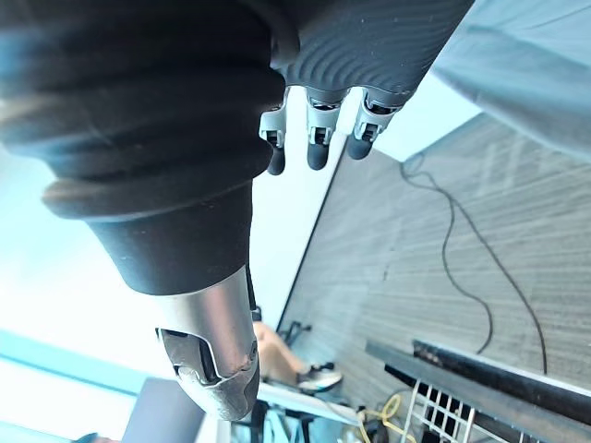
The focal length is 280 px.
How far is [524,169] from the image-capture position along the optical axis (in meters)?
0.942

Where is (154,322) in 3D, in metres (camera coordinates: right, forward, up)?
(-0.031, 0.065, -0.021)

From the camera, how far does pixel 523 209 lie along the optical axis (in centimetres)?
89.6

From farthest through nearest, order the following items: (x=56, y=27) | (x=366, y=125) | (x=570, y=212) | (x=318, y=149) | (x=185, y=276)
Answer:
(x=570, y=212)
(x=318, y=149)
(x=366, y=125)
(x=185, y=276)
(x=56, y=27)

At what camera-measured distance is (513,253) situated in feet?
2.868

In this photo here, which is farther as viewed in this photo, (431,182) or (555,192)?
(431,182)

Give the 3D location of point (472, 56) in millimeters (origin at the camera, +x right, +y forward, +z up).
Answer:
(135, 203, 128)

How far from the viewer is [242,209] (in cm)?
6.6

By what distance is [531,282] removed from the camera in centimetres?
79.0

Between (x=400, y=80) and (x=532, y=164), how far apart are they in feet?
3.795

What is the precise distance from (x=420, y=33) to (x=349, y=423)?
56.70 inches

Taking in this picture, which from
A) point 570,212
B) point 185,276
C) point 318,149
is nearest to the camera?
point 185,276

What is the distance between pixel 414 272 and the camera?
1327mm

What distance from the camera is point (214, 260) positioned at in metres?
0.062

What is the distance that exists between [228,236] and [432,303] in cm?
126.9

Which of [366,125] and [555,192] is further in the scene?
[555,192]

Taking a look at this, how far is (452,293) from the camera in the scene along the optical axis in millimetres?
1053

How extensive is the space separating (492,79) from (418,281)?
118.9cm

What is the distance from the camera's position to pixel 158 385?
0.839m

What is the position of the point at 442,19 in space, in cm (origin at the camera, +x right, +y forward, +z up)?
(3.5, 6.3, 4.8)

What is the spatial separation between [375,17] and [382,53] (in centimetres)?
1.3

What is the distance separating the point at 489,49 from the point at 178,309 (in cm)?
25.2
